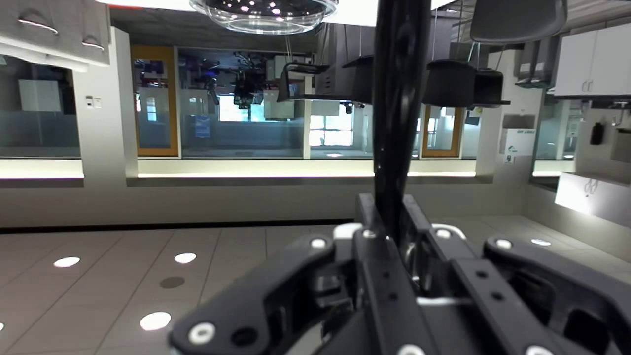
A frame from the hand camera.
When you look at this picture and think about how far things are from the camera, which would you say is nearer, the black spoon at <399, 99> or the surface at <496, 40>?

black spoon at <399, 99>

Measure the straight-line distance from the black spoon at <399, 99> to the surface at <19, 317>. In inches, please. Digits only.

143.9

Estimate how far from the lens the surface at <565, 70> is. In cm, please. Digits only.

453.2

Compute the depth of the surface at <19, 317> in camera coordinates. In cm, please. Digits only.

275.6

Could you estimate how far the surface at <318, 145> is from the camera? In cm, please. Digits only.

630.7

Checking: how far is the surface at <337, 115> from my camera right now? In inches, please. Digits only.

245.4

